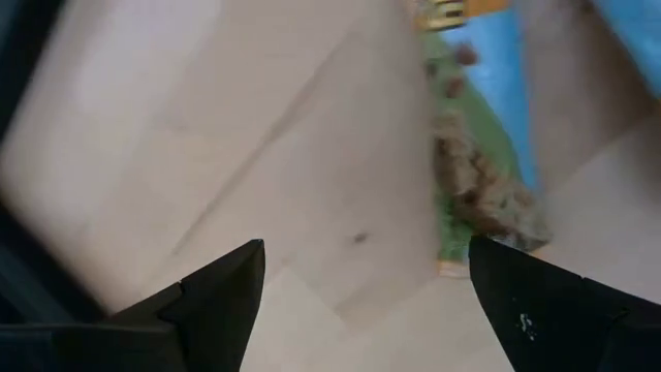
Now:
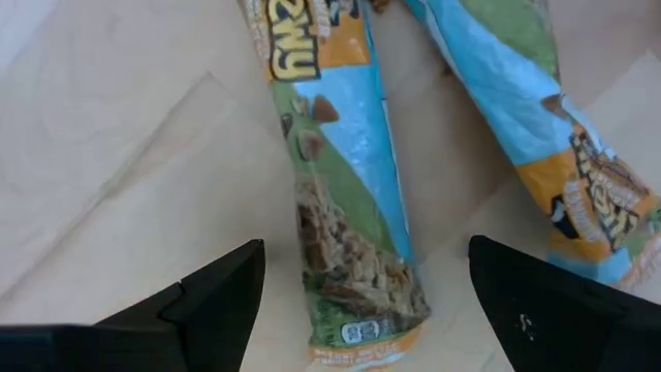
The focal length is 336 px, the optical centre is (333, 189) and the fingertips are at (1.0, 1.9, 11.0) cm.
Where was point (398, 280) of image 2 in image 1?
[524, 205]
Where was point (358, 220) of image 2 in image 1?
[492, 150]
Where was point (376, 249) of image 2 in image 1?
[506, 176]
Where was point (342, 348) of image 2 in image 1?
[465, 262]
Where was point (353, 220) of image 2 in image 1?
[487, 150]
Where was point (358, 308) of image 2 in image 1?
[486, 226]
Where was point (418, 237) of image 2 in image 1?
[543, 171]
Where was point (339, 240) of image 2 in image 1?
[474, 166]
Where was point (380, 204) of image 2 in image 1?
[512, 136]
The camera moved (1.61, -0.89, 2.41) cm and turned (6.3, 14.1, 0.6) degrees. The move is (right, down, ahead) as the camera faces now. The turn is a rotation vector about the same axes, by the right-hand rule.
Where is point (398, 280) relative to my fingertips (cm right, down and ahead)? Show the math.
Match in image 1: (524, 205)
Lens distortion: small
Without the rotation = (524, 205) rotated by (-6.3, -14.1, -0.6) degrees = (428, 238)
Shift in y = 238 - 280 = -42 px
Pixels from centre = 238 - 189 = 49 px
Depth = (focal length × move down - pixels from centre × move ahead) / shift = (336 × (-0.89) - 49 × 2.41) / (-42) = (-299.04 - 118.09) / (-42) = -417.13 / (-42) = 9.9 cm
Right of the camera = (x - centre x) × depth / focal length = (398 - 333) × 9.9 / 336 = 1.9 cm
Down from the camera = (y - centre y) × depth / focal length = (280 - 189) × 9.9 / 336 = 2.7 cm
Offset = (right, down, depth) - fingertips = (1.9, 2.7, 9.9) - (1.0, 1.9, 11.0) = (0.9, 0.8, -1.1) cm
If I closed now, would that point be between the fingertips? yes
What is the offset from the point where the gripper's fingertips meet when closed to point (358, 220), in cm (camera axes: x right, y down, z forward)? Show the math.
Match in image 1: (492, 150)
Lens distortion: small
Without the rotation = (492, 150) rotated by (-6.3, -14.1, -0.6) degrees = (399, 188)
Shift in x = 399 - 358 = 41 px
Pixels from centre = 399 - 333 = 66 px
Depth = (focal length × move right - pixels from centre × move ahead) / shift = (336 × 1.61 - 66 × 2.41) / 41 = (540.96 - 159.06) / 41 = 381.9 / 41 = 9.3 cm
Right of the camera = (x - centre x) × depth / focal length = (358 - 333) × 9.3 / 336 = 0.7 cm
Down from the camera = (y - centre y) × depth / focal length = (220 - 189) × 9.3 / 336 = 0.9 cm
Offset = (right, down, depth) - fingertips = (0.7, 0.9, 9.3) - (1.0, 1.9, 11.0) = (-0.3, -1.0, -1.7) cm
If I closed now, would that point be between the fingertips? maybe
